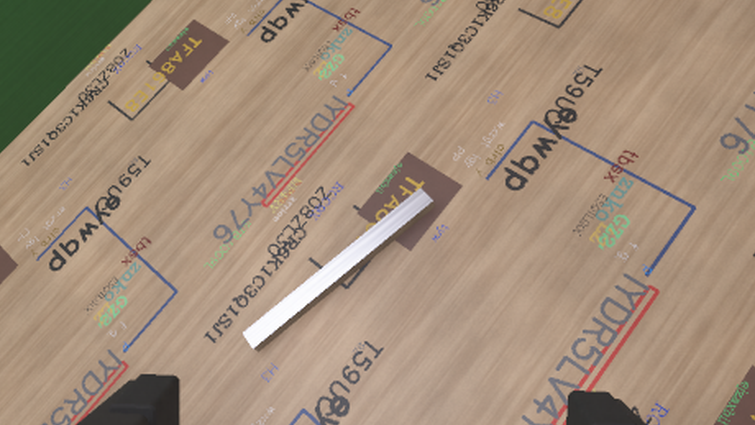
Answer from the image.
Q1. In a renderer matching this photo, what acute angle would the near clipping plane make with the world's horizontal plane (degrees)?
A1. 27

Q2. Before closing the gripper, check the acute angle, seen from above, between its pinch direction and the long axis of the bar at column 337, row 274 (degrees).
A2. 39

